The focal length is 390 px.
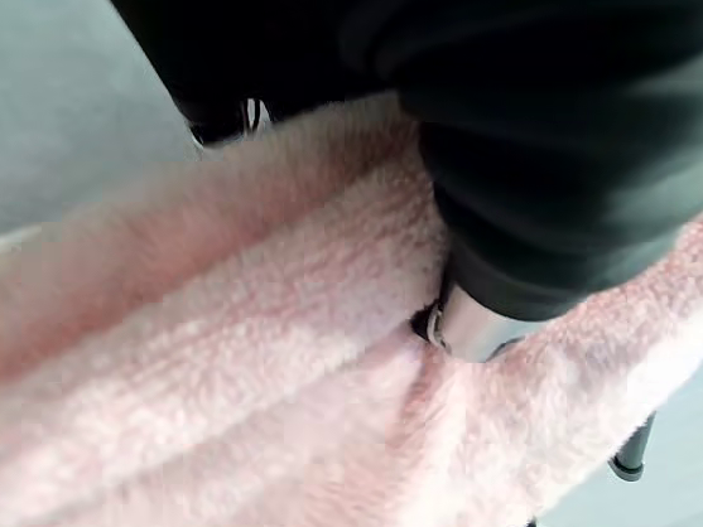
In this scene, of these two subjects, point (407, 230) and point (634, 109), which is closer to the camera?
point (634, 109)

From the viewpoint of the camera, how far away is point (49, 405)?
4.46 inches

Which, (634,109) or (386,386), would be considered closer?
(634,109)

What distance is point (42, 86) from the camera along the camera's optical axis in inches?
18.84

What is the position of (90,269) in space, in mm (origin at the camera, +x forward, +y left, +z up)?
(126, 83, -2)

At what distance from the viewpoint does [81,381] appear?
0.378 feet

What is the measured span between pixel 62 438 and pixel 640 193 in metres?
0.153

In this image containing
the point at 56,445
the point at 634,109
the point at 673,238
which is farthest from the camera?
the point at 56,445

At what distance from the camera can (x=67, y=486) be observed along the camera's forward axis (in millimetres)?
114

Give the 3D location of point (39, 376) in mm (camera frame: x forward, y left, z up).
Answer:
(116, 93, -34)

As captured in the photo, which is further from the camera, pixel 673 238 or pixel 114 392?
pixel 114 392

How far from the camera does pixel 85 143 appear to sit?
0.501 meters

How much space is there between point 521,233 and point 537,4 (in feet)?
0.128

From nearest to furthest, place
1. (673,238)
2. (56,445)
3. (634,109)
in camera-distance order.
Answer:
(634,109)
(673,238)
(56,445)

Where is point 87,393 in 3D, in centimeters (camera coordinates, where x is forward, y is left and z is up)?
(11.5, 7.8, -3.8)

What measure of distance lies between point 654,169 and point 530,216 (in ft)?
0.064

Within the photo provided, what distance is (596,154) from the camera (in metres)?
0.065

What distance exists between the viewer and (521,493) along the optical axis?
0.101 metres

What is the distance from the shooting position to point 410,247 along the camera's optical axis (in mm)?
114

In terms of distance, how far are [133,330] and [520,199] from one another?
112 mm

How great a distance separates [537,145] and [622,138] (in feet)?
0.041

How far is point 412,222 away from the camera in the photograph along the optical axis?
0.368ft
